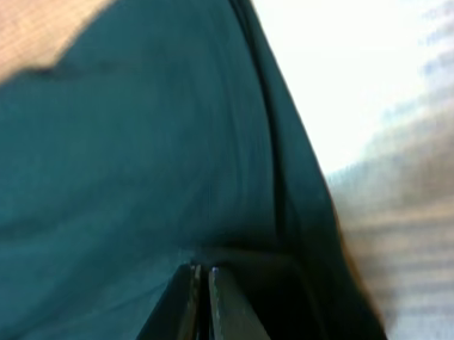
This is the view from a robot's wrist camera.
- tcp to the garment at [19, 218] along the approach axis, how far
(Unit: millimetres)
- approx. 124mm
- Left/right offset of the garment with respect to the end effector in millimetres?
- left 113mm
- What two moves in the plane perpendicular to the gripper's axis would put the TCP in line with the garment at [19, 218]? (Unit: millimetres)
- left 113mm and down 68mm
